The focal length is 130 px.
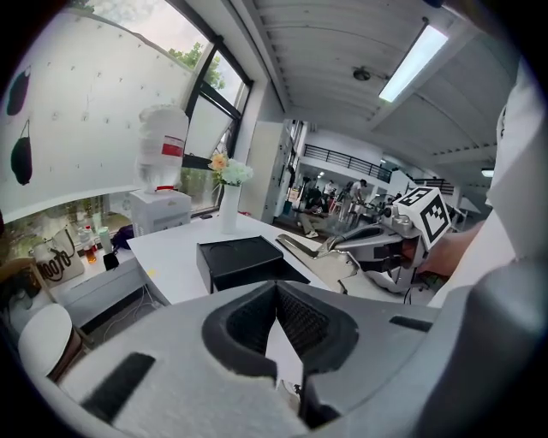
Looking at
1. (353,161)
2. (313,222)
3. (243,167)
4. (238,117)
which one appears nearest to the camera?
(243,167)

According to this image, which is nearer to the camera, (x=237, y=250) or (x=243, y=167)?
(x=237, y=250)

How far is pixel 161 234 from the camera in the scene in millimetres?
442

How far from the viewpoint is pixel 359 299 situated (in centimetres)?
6.0

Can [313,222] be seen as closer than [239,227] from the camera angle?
No

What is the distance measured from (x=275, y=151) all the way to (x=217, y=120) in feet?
3.024

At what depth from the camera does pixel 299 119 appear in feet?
8.399

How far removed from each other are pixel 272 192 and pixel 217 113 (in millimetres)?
1429

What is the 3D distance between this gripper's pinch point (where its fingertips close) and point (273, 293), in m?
0.019

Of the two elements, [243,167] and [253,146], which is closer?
[243,167]

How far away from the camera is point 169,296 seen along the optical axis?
0.232 meters

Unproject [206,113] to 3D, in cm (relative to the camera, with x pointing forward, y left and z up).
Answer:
(121.9, 81.4, 127.8)

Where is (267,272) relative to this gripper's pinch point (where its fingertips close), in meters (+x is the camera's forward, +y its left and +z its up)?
(0.275, 0.026, -0.118)

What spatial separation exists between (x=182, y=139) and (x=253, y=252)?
2.449ft

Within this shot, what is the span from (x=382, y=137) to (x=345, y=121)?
921 mm

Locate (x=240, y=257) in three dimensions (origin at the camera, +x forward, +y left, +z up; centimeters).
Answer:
(36.1, 9.7, -11.8)

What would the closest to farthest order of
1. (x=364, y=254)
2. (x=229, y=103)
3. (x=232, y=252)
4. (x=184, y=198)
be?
(x=364, y=254)
(x=232, y=252)
(x=184, y=198)
(x=229, y=103)

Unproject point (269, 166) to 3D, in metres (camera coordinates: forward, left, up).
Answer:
(1.752, 0.059, 0.726)

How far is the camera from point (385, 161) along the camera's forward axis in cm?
395.5

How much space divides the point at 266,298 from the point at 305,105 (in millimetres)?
3568

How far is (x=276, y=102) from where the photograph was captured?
6.626 feet

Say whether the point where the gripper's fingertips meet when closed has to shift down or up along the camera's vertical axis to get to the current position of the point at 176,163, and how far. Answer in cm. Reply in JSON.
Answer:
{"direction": "up", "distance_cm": 36.6}

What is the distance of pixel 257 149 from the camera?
174.3 cm

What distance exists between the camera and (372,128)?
2.013m

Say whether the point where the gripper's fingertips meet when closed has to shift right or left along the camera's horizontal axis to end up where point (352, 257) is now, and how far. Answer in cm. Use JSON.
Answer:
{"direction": "right", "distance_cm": 10.9}

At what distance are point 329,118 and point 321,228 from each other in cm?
252.1

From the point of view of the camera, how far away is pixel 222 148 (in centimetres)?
183.5
